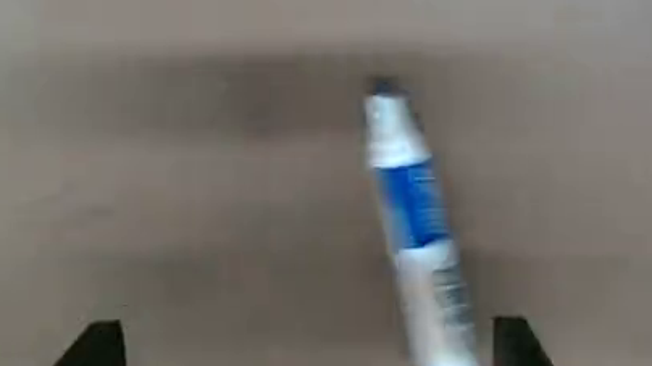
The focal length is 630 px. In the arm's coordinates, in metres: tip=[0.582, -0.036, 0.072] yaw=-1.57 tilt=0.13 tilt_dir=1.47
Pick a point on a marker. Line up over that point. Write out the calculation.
Marker: at (426, 270)
Going straight down, the gripper lands at: (349, 236)
Offset right in the picture ~ 0.027 m
Offset up in the picture ~ -0.009 m
Picture right, in the arm's axes = (cos(yaw), sin(yaw)) = (cos(-1.57), sin(-1.57)) = (0.001, -1.000)
Picture up, in the arm's axes = (-sin(yaw), cos(yaw)) = (1.000, 0.001)
Move = offset right * picture right + offset up * picture up = 0.027 * (0.001, -1.000) + (-0.009) * (1.000, 0.001) = (-0.009, -0.027) m
Target = tip + move = (0.582, -0.036) + (-0.009, -0.027) = (0.573, -0.063) m
Length of the move = sqrt((-0.009)**2 + (-0.027)**2) = 0.028 m
Already lined up (within 0.02 m)? 0.028 >= 0.02, so no
